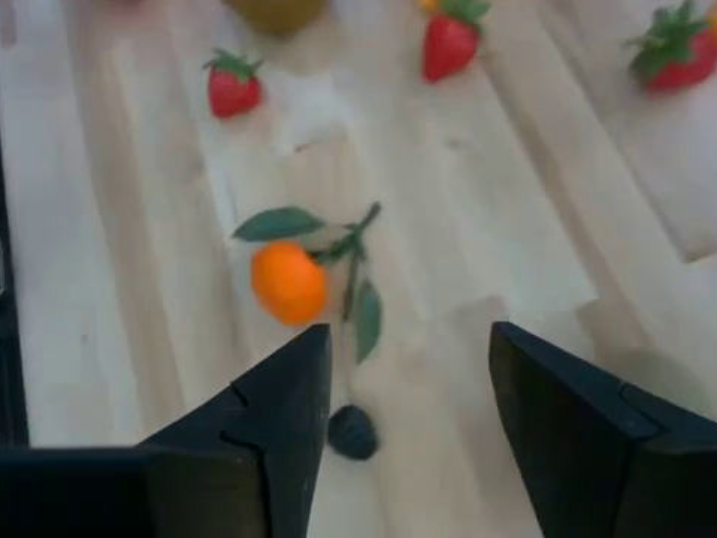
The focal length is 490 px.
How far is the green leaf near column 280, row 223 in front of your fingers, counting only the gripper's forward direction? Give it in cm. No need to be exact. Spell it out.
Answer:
fifteen centimetres
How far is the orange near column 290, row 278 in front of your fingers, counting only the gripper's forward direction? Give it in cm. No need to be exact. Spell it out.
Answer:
twelve centimetres
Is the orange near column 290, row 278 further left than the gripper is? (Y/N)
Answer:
Y
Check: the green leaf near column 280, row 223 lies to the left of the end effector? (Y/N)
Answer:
Y
